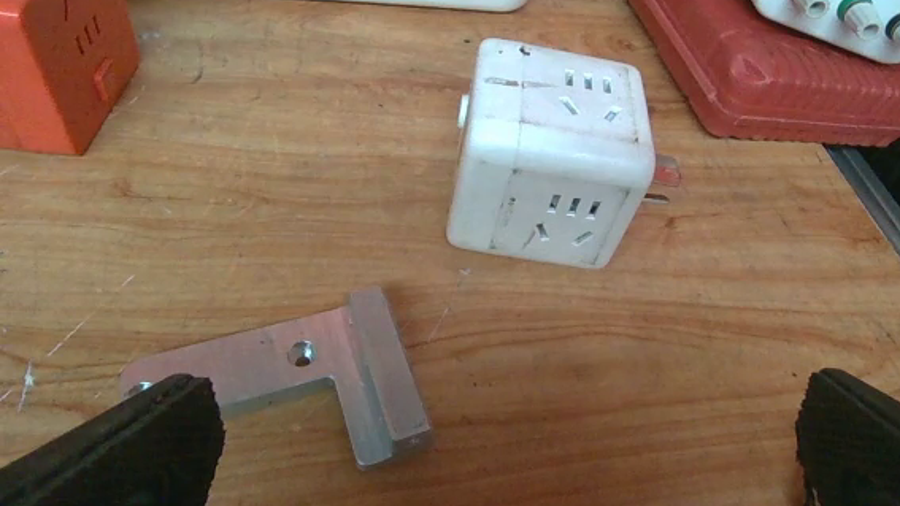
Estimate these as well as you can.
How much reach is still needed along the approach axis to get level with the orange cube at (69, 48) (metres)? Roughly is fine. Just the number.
0.12
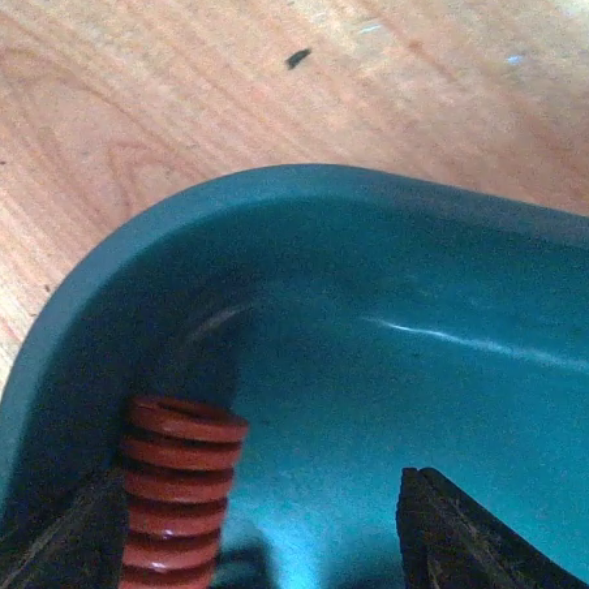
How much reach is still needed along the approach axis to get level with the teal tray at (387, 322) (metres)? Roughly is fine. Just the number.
0.05
